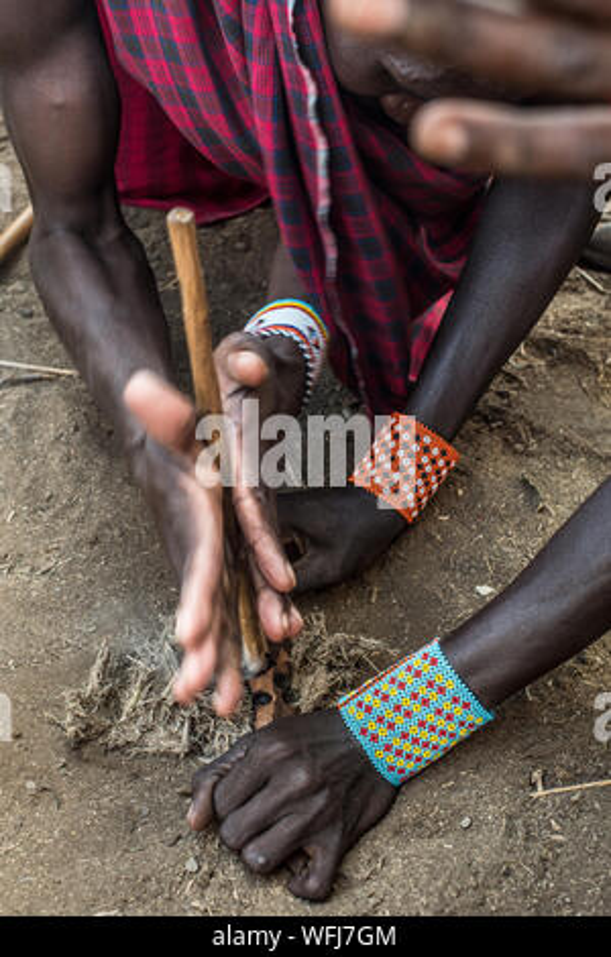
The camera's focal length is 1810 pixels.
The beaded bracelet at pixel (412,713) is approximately 0.09 m in width.
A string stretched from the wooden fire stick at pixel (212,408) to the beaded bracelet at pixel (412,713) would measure 0.29 m.
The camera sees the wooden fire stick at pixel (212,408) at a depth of 1.16 m.
